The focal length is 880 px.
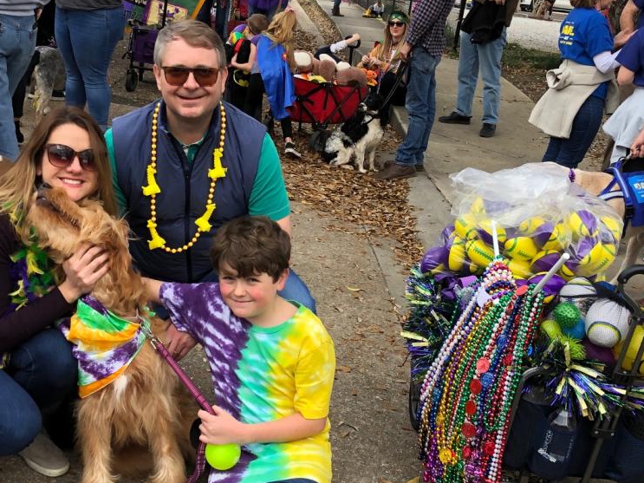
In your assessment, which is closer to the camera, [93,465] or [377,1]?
[93,465]

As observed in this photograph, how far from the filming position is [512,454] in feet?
9.48

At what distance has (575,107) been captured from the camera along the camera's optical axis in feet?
21.2

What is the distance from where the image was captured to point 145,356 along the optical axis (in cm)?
291

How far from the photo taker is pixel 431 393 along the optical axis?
313 cm

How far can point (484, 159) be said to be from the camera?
8408mm

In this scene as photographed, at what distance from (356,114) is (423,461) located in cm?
517

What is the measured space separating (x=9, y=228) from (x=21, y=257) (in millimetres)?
114

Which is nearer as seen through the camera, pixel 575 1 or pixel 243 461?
pixel 243 461

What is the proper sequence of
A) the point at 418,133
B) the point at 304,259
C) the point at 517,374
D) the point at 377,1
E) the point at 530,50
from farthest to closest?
the point at 377,1 → the point at 530,50 → the point at 418,133 → the point at 304,259 → the point at 517,374

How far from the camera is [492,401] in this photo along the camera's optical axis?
9.40 ft

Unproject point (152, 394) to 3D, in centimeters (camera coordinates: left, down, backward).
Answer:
(56, 51, -292)

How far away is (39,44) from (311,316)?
22.9ft

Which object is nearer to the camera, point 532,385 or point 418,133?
point 532,385

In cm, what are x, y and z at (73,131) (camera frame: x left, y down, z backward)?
(82, -36, -289)

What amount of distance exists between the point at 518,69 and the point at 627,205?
1074cm

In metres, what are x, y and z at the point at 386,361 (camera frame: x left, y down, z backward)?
(-0.32, 0.60, -4.42)

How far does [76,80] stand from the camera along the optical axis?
21.8ft

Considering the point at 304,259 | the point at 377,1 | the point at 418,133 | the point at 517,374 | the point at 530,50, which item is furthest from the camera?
the point at 377,1

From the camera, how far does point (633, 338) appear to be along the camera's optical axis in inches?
114

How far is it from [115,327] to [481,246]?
4.56 feet

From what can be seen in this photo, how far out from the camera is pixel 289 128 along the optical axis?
8.38 m

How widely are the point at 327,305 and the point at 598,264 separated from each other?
1.97 m
